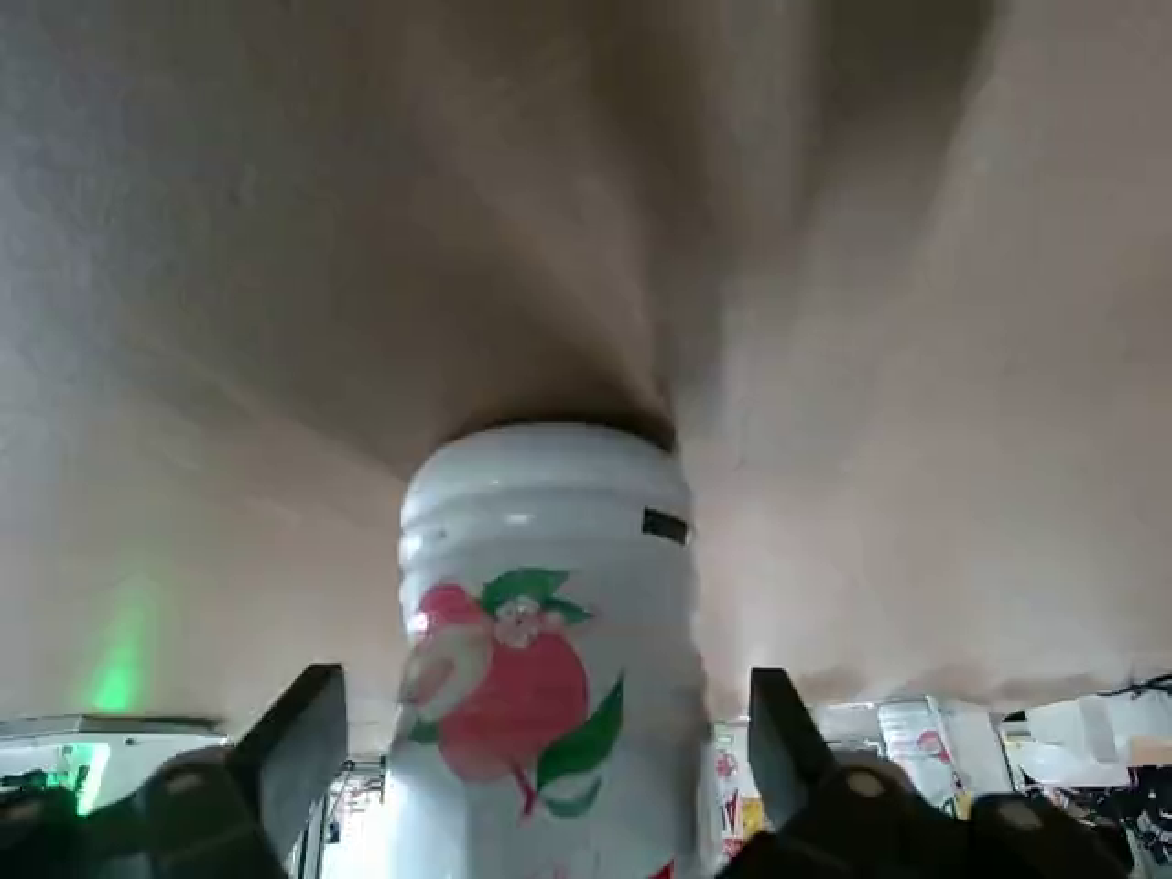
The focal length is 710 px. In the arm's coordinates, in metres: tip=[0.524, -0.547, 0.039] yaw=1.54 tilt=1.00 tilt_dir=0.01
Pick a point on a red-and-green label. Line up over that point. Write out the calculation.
Red-and-green label: at (522, 685)
Spot straight below the gripper: (545, 488)
Offset right in the picture: about -0.002 m
Offset up in the picture: about 0.039 m, ignoring height (the point only appears below the landing spot because of the viewpoint)
Picture right, in the arm's axes = (cos(yaw), sin(yaw)) = (cos(1.54), sin(1.54)) = (0.031, 1.000)
Picture up, in the arm's axes = (-sin(yaw), cos(yaw)) = (-1.000, 0.031)
Move = offset right * picture right + offset up * picture up = -0.002 * (0.031, 1.000) + 0.039 * (-1.000, 0.031) = (-0.039, -0.001) m
Target = tip + move = (0.524, -0.547) + (-0.039, -0.001) = (0.485, -0.548) m
Distance to move = sqrt((-0.039)^2 + (-0.001)^2) = 0.039 m
Lined up before moving (within 0.02 m)? 0.039 >= 0.02, so no
